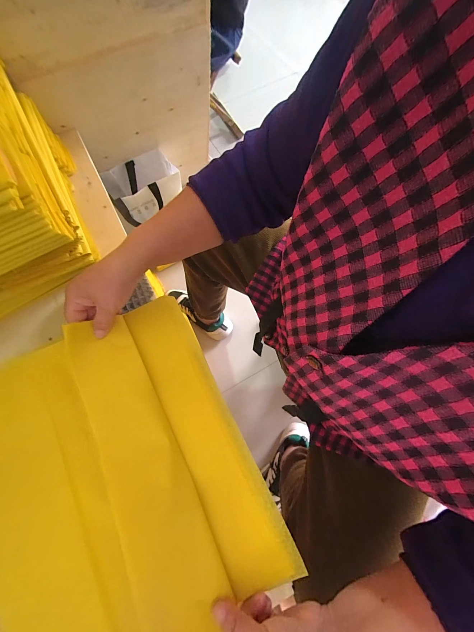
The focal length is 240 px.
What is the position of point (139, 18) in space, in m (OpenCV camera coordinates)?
(-0.193, -0.593, 0.487)

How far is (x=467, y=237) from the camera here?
0.124 metres

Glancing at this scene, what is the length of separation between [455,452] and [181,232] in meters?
0.316

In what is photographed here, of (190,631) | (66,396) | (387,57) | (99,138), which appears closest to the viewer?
(387,57)

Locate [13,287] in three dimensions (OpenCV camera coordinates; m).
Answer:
(-0.363, -0.046, 0.397)

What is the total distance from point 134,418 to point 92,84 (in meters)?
0.738

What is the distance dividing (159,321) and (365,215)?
0.284 metres

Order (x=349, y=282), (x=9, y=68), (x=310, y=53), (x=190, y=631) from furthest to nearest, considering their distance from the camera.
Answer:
(x=310, y=53), (x=9, y=68), (x=190, y=631), (x=349, y=282)

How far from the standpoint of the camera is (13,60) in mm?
456

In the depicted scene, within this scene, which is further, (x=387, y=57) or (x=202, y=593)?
(x=202, y=593)

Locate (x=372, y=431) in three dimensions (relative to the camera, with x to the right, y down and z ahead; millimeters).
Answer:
(112, 95, 202)

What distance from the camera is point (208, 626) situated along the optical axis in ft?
0.752

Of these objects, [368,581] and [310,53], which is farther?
[310,53]

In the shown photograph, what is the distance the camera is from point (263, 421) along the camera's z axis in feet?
2.447

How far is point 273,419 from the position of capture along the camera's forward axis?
0.750 m

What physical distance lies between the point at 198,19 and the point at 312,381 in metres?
0.802

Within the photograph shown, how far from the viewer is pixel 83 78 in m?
0.543

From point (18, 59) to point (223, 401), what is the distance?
72.4 centimetres

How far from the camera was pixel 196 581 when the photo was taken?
0.243 metres

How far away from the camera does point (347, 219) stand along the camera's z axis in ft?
0.583

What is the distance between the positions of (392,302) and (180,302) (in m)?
0.737

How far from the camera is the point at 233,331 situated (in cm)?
85.1

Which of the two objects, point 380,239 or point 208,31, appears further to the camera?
point 208,31
